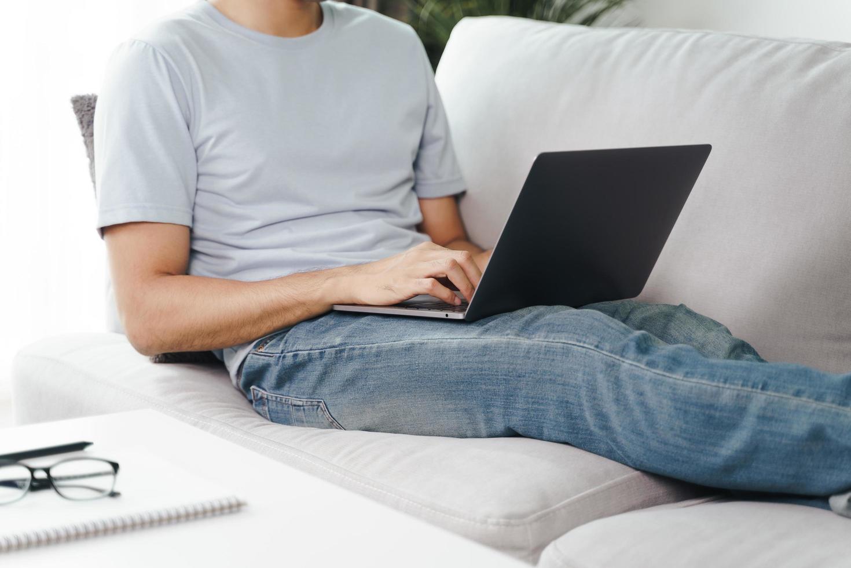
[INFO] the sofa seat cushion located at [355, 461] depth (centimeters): 139
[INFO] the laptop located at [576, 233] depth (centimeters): 146
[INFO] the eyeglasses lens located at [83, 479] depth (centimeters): 105
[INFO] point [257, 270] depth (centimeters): 172
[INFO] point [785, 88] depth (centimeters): 164
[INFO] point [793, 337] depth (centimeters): 158
